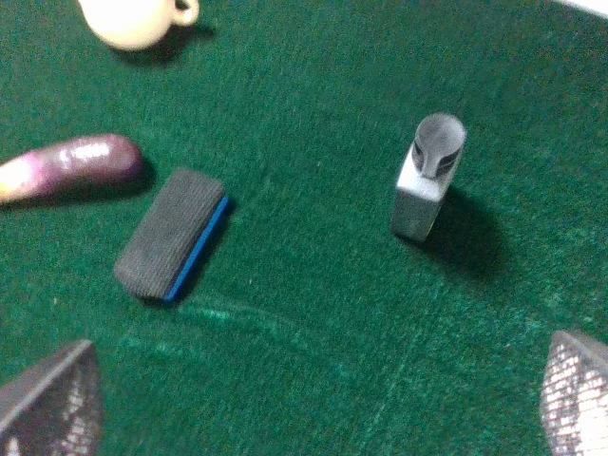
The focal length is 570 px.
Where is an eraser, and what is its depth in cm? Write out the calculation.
Pixel: (172, 233)
Edges: (136, 296), (209, 177)
Size in pixels = √((209 - 136)² + (296 - 177)²) = 140 px
Physical size ≈ 12.1 cm
Depth = focal length × physical size / size in pixels = 570 × 12.1 / 140 = 49.3 cm
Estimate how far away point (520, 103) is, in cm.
53.5
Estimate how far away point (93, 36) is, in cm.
60.2
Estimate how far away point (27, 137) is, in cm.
57.1
